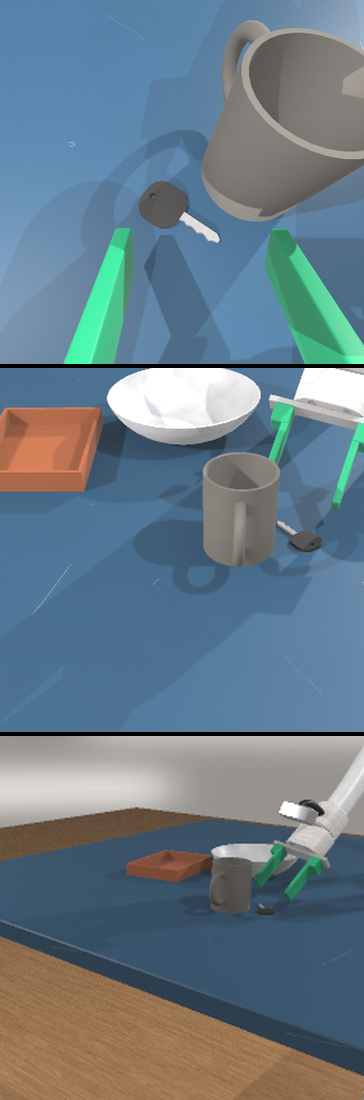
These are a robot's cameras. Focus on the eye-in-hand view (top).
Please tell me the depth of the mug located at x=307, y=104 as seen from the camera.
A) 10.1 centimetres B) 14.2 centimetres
B) 14.2 centimetres

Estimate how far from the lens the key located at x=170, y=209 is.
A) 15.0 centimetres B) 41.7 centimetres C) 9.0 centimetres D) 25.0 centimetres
A) 15.0 centimetres

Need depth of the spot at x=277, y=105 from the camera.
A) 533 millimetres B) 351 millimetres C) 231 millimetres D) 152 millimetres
D) 152 millimetres

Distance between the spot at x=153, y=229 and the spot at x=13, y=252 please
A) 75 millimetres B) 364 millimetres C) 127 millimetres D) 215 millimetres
A) 75 millimetres

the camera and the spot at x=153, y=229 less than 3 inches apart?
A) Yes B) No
B) No

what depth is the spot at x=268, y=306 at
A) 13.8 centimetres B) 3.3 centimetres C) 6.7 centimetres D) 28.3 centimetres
A) 13.8 centimetres

